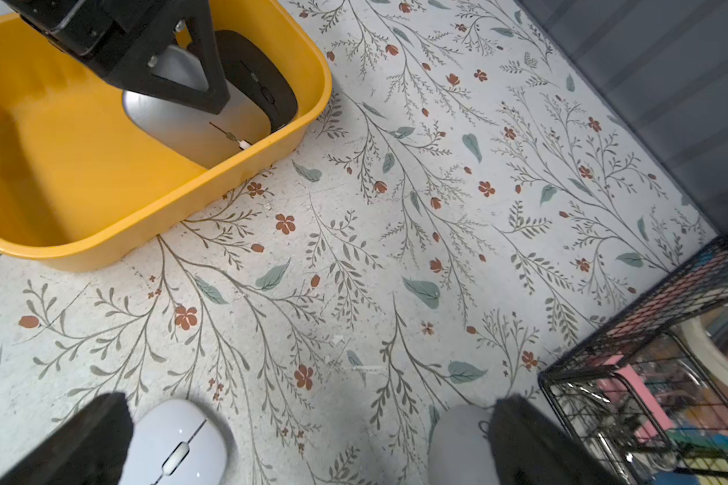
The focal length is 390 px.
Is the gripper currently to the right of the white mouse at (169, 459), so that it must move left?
yes
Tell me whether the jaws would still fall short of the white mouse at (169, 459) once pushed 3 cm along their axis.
yes
